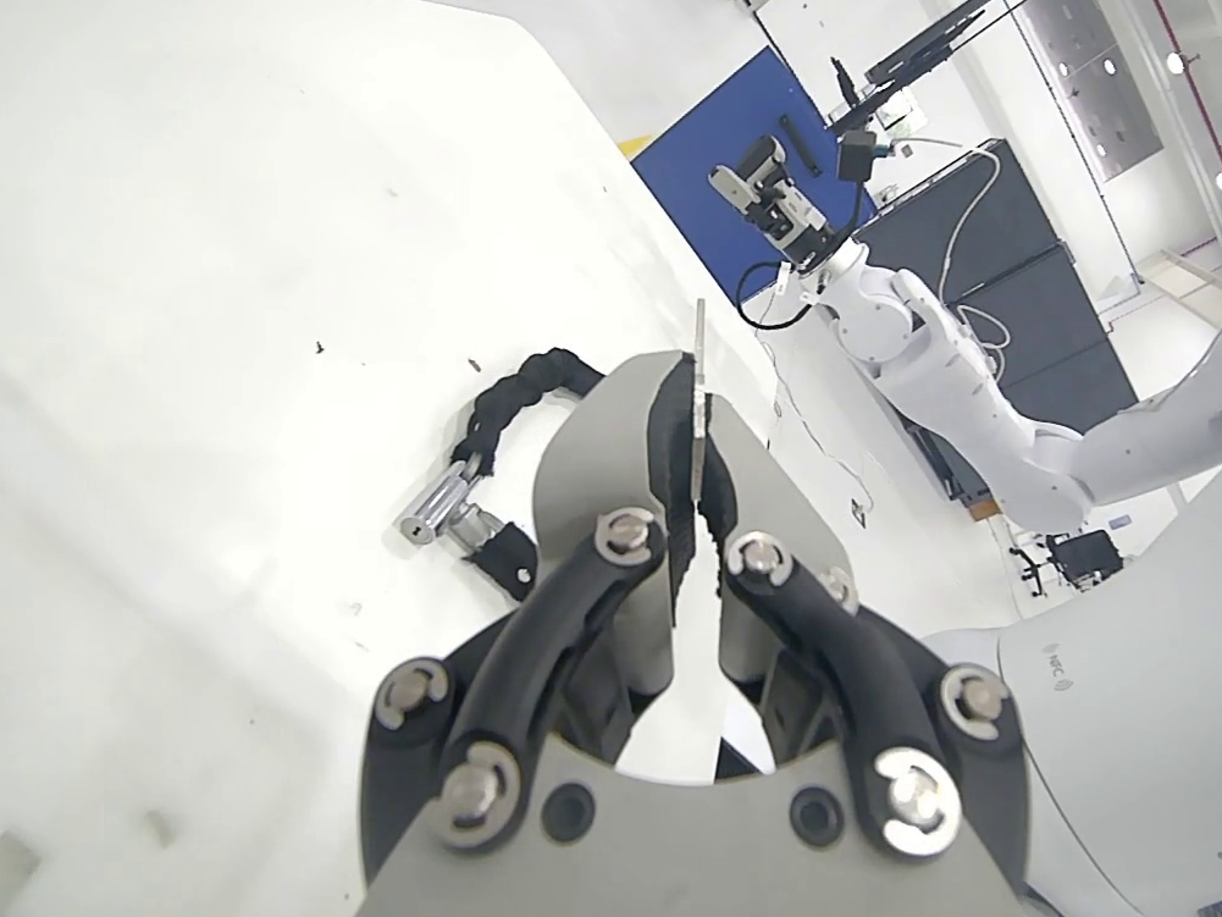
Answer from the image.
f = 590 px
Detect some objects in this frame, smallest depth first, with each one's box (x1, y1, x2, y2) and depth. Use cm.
1. blue cabinet: [634, 49, 856, 298]; 118.1 cm
2. dark gray cabinet: [857, 140, 1137, 504]; 367.7 cm

